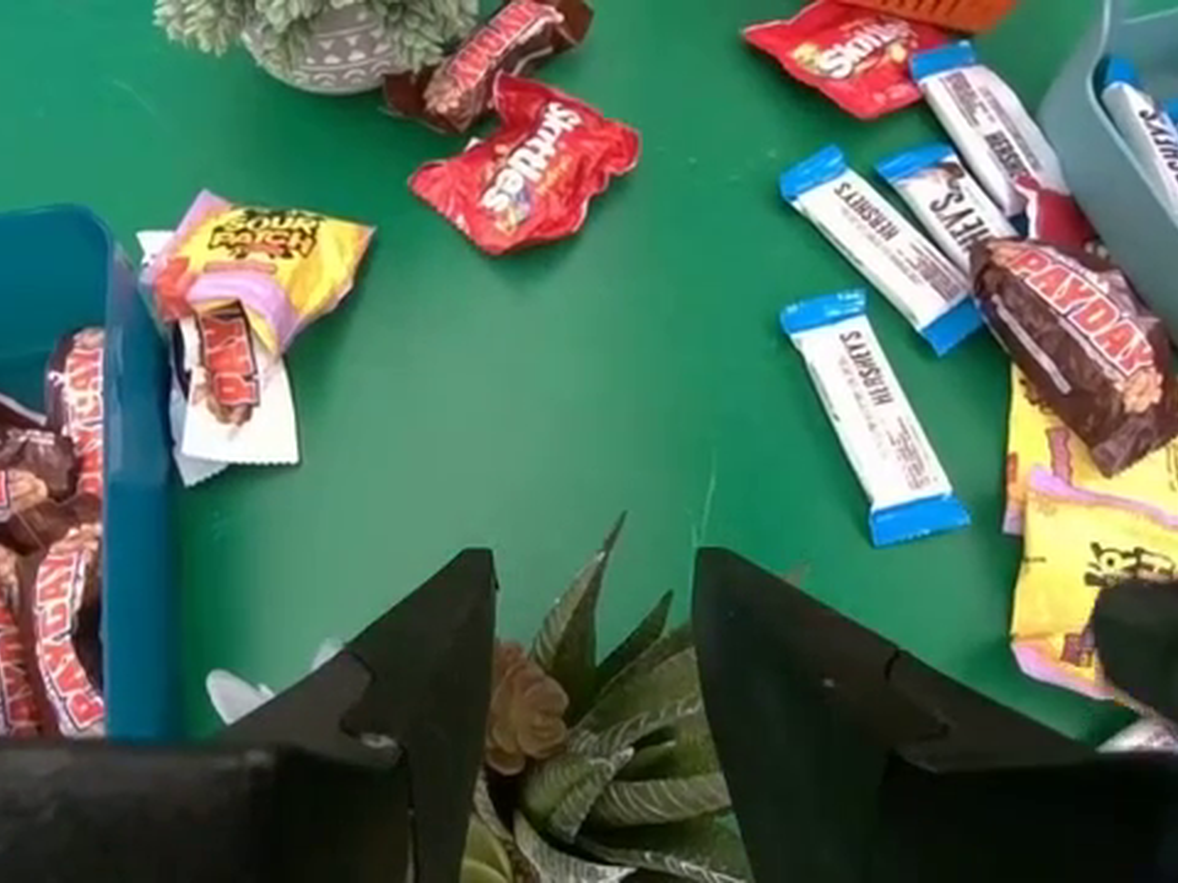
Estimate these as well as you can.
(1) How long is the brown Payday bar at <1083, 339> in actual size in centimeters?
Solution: 9cm.
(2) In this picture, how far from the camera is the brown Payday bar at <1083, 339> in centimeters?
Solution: 27cm.
